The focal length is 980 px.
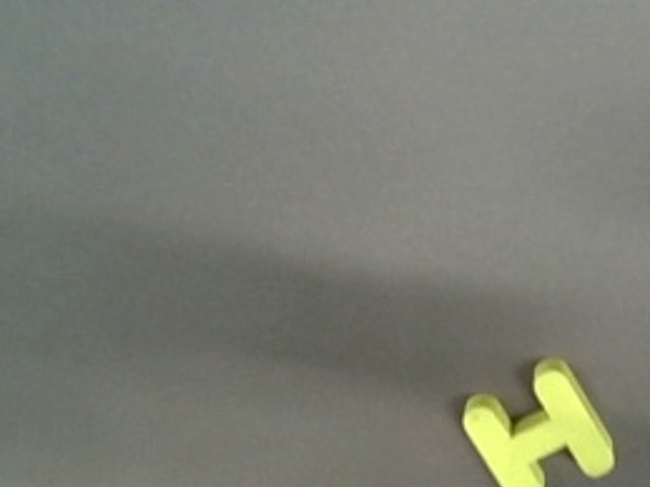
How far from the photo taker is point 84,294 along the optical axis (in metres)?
0.260

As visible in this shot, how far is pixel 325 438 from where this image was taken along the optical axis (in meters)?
0.259

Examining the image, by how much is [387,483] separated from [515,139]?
0.098 m

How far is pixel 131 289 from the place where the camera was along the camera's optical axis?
25.7cm

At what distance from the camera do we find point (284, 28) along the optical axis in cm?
23.0

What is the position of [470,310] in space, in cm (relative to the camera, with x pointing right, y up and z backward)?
(3.6, -1.7, -24.1)

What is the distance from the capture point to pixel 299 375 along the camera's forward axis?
0.255m

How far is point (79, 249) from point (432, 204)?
0.293 feet

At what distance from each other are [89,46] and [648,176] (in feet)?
0.446

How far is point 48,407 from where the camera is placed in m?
0.271

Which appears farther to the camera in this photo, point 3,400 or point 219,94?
point 3,400

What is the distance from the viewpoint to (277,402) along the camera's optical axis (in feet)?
0.849

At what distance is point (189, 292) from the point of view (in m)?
0.254

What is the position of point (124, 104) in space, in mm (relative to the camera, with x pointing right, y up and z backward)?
(-47, 33, -243)

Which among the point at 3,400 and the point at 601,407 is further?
the point at 3,400

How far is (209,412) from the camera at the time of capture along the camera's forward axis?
0.263m

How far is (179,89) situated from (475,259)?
82mm

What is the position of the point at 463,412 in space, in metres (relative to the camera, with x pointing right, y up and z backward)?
(0.036, -0.044, -0.250)

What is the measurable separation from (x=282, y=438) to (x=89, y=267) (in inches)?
2.57

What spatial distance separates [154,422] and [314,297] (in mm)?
56
